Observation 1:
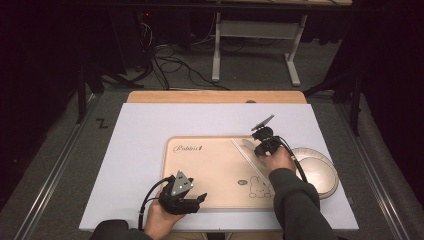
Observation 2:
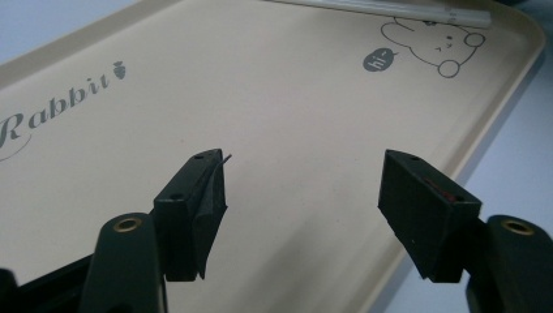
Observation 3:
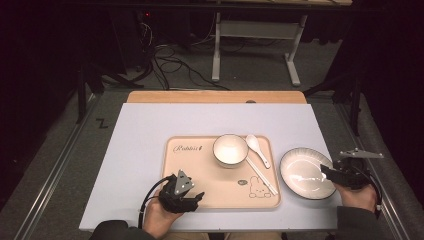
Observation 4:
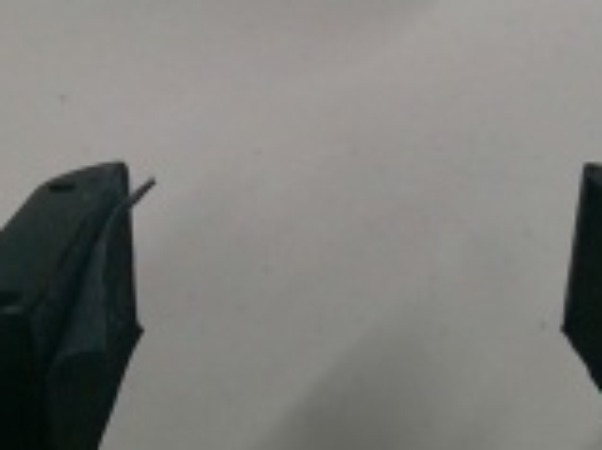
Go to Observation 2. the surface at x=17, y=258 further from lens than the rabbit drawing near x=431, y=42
no

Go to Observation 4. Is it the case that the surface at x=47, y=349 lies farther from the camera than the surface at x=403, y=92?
no

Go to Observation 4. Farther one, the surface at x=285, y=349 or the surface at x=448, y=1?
the surface at x=448, y=1

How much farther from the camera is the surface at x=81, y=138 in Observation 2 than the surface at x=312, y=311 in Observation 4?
2.9 centimetres

